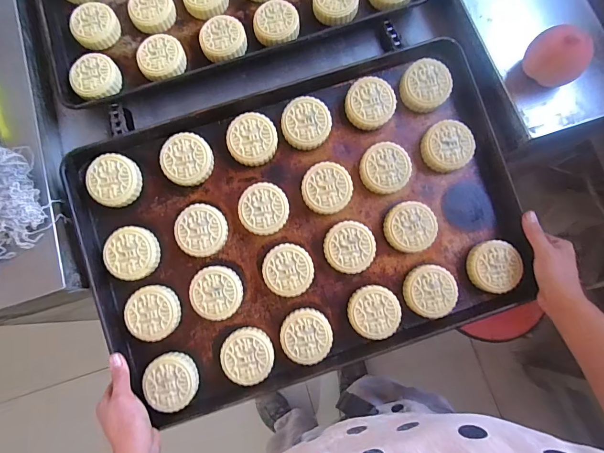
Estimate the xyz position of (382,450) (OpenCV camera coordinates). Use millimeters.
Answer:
(64, 177, 287)

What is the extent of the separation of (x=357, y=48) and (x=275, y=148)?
0.741ft

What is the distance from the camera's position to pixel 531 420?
3.787 ft

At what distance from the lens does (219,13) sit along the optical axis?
0.59 metres

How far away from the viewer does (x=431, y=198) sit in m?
0.54

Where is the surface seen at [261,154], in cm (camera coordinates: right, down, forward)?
(-5.8, -10.2, 51.2)

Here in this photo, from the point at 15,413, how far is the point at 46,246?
55.21 inches

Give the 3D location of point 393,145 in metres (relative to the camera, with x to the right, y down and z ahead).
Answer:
(0.130, -0.116, 0.515)

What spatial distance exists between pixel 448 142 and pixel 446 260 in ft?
0.56

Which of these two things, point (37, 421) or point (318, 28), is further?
point (37, 421)

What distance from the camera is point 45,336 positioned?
1557 millimetres

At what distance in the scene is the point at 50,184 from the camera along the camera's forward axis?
50.7cm

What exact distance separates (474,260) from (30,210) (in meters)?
0.60

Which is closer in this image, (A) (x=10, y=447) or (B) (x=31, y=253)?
(B) (x=31, y=253)

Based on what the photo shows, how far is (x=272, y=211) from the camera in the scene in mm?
503

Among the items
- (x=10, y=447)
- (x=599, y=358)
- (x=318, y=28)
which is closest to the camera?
(x=599, y=358)

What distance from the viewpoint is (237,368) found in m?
0.49

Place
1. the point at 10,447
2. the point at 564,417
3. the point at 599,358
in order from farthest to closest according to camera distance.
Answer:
the point at 10,447
the point at 564,417
the point at 599,358

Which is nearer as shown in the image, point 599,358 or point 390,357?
point 599,358

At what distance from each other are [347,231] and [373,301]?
4.08 inches

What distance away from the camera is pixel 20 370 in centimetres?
145.1

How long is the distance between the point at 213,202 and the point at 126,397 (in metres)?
0.27

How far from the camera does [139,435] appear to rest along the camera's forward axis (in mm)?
428
